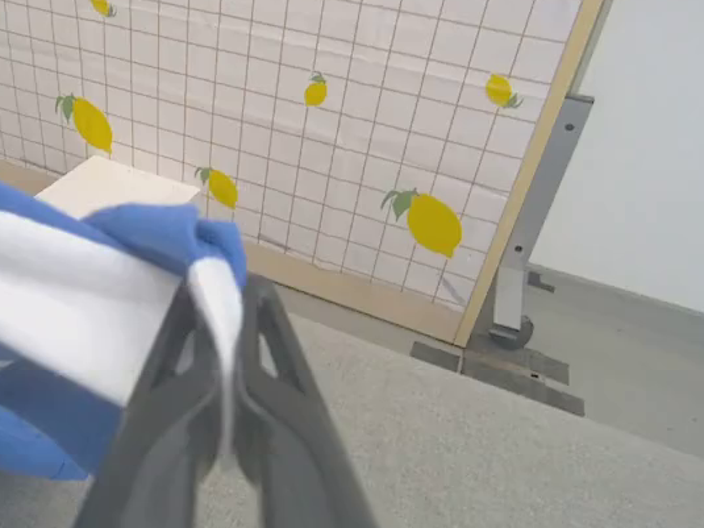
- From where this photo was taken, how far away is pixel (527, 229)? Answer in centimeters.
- 103.8 cm
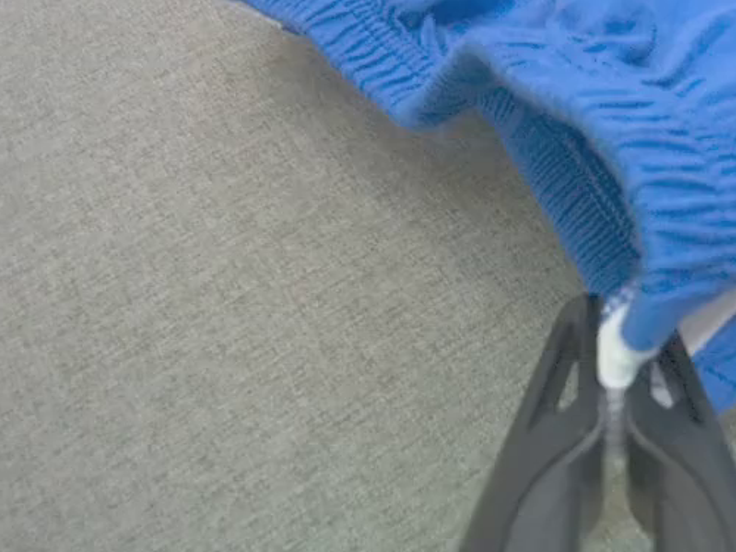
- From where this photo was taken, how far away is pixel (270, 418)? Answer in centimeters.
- 17.8 cm
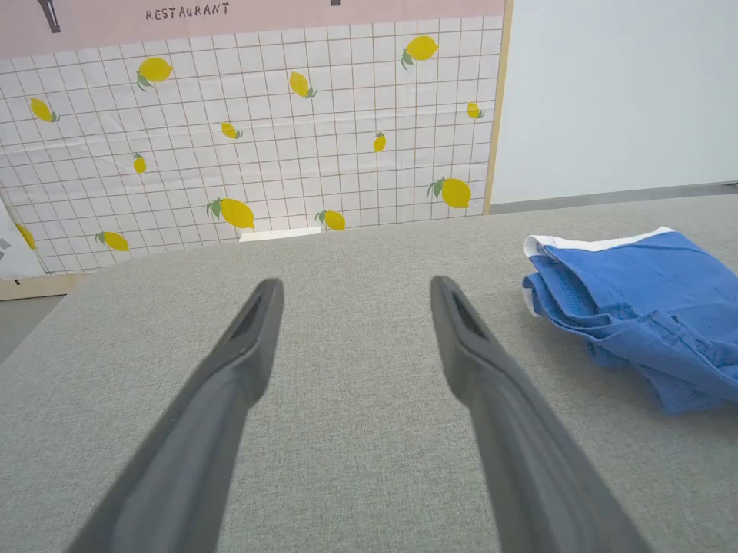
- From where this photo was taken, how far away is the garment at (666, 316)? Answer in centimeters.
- 23.0 cm
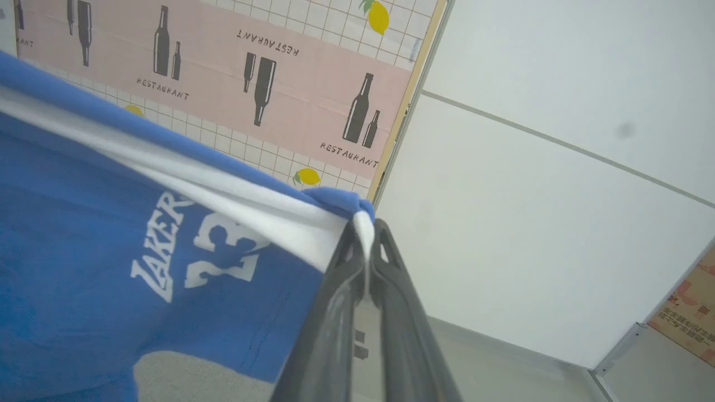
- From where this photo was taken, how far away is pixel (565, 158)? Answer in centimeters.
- 68.3 cm
